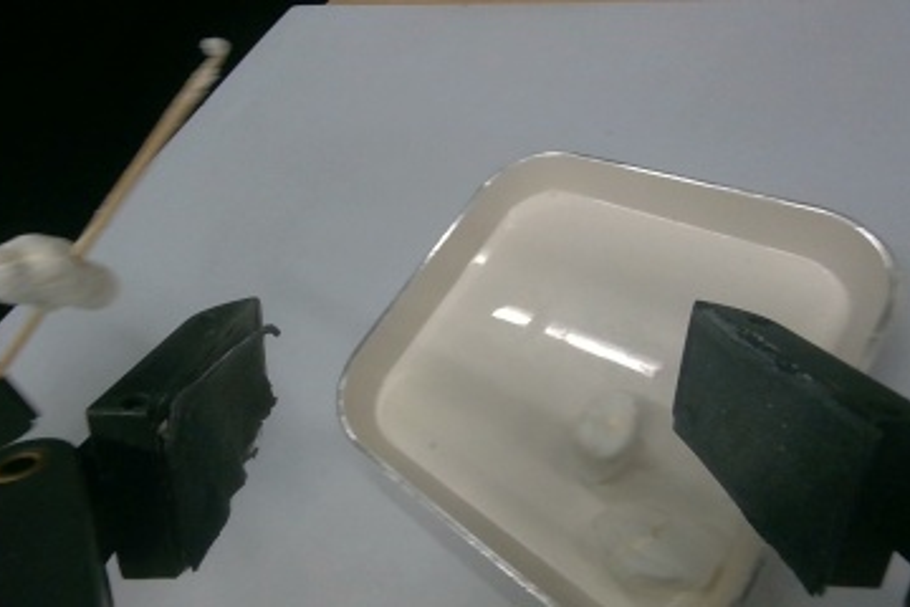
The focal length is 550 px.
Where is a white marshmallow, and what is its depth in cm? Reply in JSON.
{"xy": [29, 271], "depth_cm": 13.1}
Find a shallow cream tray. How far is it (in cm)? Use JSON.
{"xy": [529, 327], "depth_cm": 21.9}
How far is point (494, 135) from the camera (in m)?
0.290
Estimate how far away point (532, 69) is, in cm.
30.6
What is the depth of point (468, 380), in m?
0.217
